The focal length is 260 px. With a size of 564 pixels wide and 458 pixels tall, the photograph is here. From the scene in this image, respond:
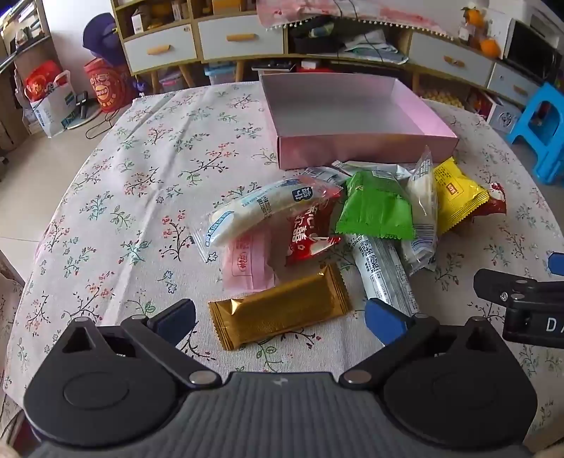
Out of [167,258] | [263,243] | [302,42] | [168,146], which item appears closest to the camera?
[263,243]

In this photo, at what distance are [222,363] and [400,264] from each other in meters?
0.159

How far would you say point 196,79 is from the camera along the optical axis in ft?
3.559

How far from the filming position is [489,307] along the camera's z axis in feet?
0.627

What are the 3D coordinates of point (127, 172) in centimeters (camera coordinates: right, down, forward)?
(-20.4, -9.0, 30.3)

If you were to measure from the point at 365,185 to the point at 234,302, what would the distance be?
0.128 m

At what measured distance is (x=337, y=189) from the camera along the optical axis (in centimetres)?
21.7

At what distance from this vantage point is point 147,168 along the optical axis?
31.2 cm

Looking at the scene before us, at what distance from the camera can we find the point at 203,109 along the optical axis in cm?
38.7

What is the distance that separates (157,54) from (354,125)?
1.107 meters

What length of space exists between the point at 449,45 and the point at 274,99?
104.2 cm

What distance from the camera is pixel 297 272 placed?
221mm

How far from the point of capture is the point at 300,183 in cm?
21.3

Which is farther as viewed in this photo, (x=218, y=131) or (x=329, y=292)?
(x=218, y=131)

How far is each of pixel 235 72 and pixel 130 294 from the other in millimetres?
1177

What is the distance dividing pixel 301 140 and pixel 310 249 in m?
0.122

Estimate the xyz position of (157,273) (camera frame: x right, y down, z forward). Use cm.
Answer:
(-11.4, 3.2, 22.5)

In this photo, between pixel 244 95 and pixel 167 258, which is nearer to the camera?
pixel 167 258

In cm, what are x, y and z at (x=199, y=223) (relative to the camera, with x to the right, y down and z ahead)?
(-8.0, -1.6, 25.5)

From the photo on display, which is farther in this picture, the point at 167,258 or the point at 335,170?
the point at 335,170

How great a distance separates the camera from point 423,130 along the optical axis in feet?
1.137

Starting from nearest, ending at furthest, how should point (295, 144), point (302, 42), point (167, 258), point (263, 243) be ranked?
point (263, 243), point (167, 258), point (295, 144), point (302, 42)

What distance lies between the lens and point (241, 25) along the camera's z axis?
80.7 centimetres
